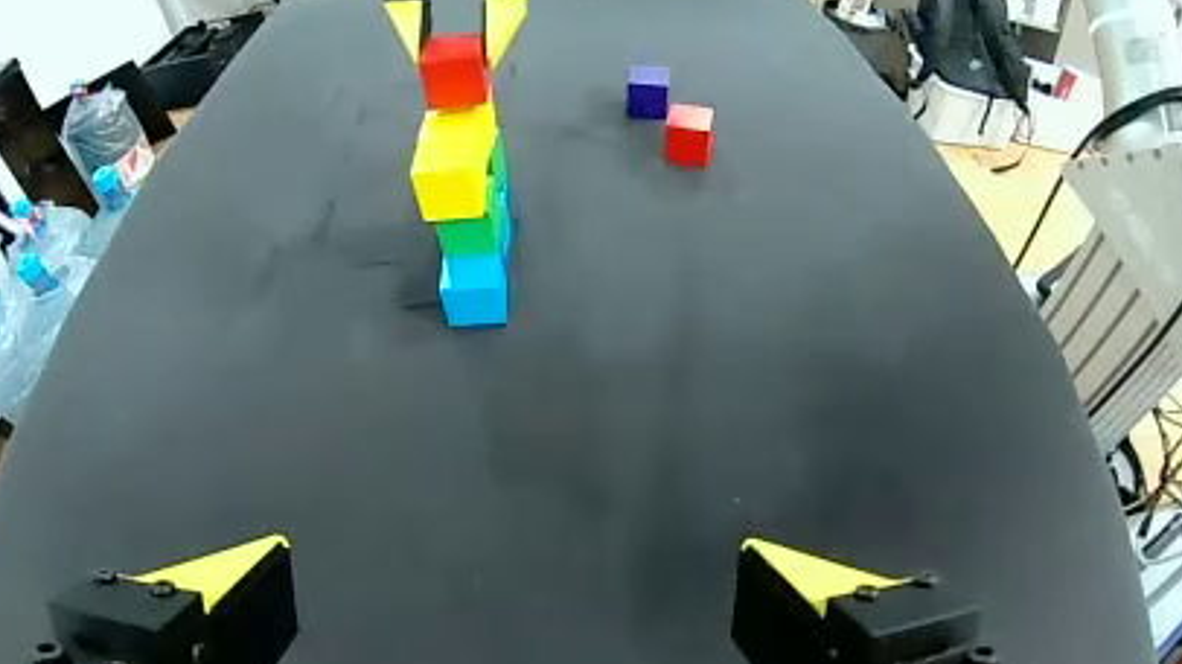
Operator: Turn the picture a quarter turn clockwise: would the purple cube near (647, 85) be above or below the yellow cube near (455, 149)?
Robot: below
Operator: If the purple cube near (647, 85) and the yellow cube near (455, 149) were packed in a box in reverse order from how the photo shows them, which side would the purple cube near (647, 85) be on, right or left?
Robot: left
Operator: Raising the minimum range of a depth filter until one of the purple cube near (647, 85) or the yellow cube near (455, 149) is dropped, which goes first?
Robot: the yellow cube
Operator: With view-space z negative in front of the camera, would the yellow cube near (455, 149) or the purple cube near (647, 85) have a z of greater magnitude? Answer the yellow cube near (455, 149) or the purple cube near (647, 85).
Robot: the purple cube
